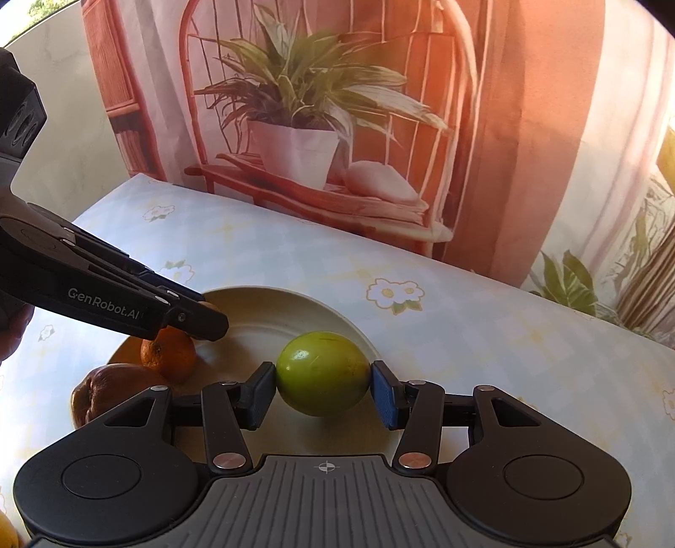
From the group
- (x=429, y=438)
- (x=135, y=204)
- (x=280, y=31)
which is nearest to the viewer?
(x=429, y=438)

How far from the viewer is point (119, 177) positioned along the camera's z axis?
0.771 metres

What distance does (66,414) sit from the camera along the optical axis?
0.176 meters

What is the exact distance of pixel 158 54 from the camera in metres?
0.335

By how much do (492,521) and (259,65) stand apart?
420 mm

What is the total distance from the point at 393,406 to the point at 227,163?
0.475 meters

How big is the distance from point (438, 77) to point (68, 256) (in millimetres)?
309

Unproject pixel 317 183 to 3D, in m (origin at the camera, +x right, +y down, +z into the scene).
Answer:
(-0.007, -0.140, 0.385)

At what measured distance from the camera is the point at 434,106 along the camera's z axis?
0.822 feet

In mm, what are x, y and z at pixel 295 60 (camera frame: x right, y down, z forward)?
(-30, -257, 277)

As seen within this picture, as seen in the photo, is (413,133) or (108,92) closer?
(413,133)

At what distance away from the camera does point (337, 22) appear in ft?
0.732

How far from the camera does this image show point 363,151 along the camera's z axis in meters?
0.326

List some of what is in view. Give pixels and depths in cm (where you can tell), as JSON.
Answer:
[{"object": "plate", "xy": [270, 295], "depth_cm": 21.3}, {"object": "green fruit", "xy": [324, 373], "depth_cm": 12.6}, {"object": "red-brown apple", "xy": [112, 392], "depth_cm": 12.9}, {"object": "yellow fruit", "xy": [6, 531]}]

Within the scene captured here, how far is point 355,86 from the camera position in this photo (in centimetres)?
27.1

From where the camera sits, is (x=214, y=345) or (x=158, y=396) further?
(x=214, y=345)

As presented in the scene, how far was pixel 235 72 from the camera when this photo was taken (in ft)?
1.055

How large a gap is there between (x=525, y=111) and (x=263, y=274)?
0.937ft
